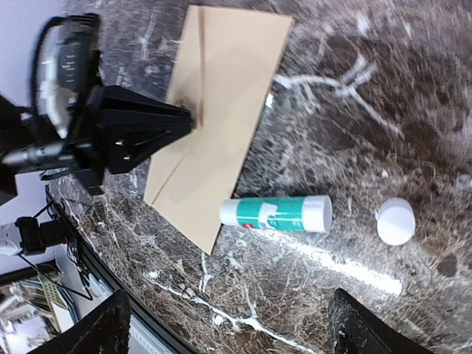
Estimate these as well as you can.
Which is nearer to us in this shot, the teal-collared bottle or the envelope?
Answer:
the teal-collared bottle
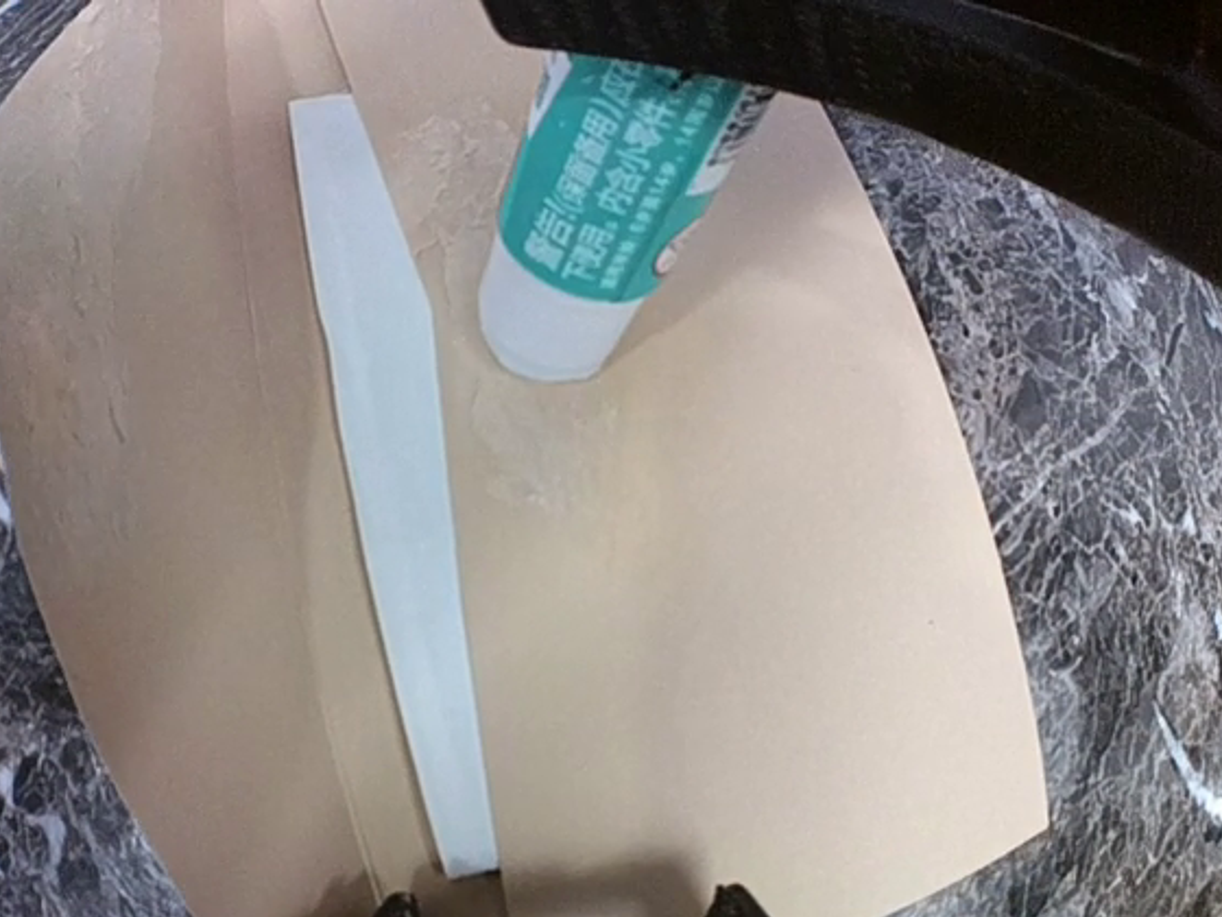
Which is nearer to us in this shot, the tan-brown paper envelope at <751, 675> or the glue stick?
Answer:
the glue stick
